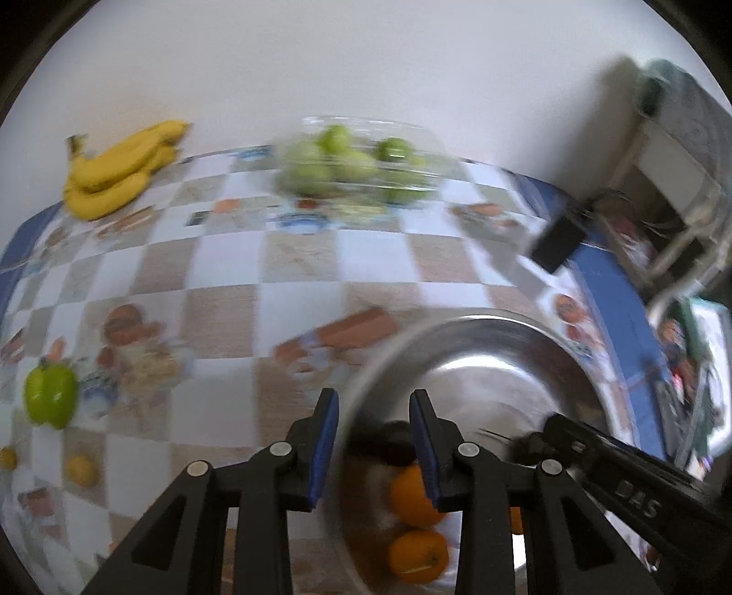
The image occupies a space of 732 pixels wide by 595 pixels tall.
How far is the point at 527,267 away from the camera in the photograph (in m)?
0.24

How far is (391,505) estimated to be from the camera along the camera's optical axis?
14.7cm

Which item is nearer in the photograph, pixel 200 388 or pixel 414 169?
pixel 200 388

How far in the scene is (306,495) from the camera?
63 mm

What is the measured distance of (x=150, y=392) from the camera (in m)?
0.15

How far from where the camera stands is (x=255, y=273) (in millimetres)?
215

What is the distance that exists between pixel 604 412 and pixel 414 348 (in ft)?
0.59

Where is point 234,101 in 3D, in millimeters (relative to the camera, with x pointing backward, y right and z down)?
(-260, -186, -301)

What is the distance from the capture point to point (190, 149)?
0.974 ft

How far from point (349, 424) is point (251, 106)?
404 mm

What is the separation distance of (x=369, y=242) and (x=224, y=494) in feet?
0.76

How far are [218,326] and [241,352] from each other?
0.03 m

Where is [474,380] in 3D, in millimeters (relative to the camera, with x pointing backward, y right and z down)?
(-199, 77, 44)

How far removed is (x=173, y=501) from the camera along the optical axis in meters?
0.05

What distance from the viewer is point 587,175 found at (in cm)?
40.7

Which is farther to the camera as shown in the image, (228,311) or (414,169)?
(414,169)

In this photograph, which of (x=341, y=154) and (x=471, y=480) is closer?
(x=471, y=480)
